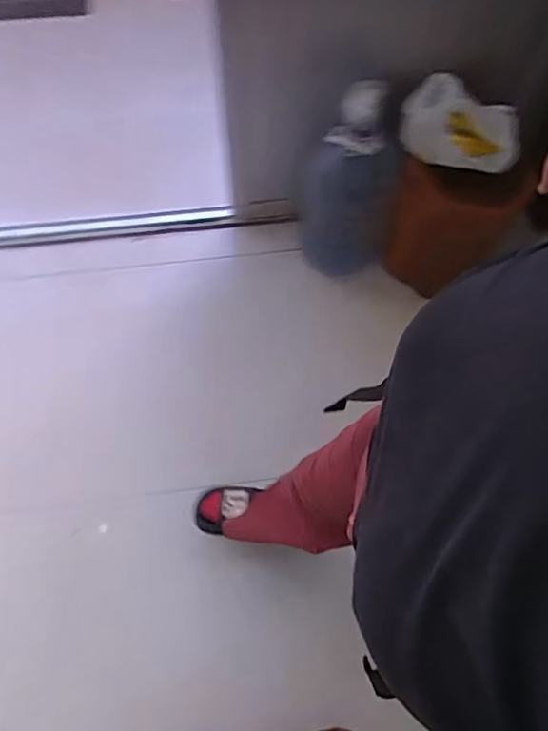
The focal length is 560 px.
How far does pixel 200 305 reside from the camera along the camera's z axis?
5.019 ft

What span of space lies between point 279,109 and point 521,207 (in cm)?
61.6

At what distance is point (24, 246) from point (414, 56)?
1.043m

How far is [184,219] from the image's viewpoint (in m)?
1.484

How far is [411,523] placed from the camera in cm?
29.6

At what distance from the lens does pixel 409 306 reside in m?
1.386

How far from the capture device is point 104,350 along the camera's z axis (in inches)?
61.91

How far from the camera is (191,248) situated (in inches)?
58.61

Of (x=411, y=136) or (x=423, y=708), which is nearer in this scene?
(x=423, y=708)

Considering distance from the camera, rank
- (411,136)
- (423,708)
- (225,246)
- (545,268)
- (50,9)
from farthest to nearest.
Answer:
(50,9) → (225,246) → (411,136) → (545,268) → (423,708)

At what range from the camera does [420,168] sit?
1.127 m

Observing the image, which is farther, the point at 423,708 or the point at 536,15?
the point at 536,15

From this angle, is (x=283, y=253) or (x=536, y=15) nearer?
(x=536, y=15)

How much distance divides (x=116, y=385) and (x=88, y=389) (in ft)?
0.261

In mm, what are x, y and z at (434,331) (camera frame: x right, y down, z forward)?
(109, -23, 376)

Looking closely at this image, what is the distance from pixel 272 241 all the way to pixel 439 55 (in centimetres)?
57.4

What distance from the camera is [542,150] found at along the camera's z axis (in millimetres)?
1195

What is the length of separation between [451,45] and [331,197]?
1.372 ft

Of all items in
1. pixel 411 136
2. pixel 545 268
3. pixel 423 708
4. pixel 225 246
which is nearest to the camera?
pixel 423 708

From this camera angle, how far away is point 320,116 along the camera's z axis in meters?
1.389

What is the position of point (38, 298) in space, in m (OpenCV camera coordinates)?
(-0.623, -0.177, 1.469)

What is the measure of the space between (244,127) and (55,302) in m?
0.674

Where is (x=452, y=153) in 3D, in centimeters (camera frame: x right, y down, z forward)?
(36.2, -43.0, 112.8)
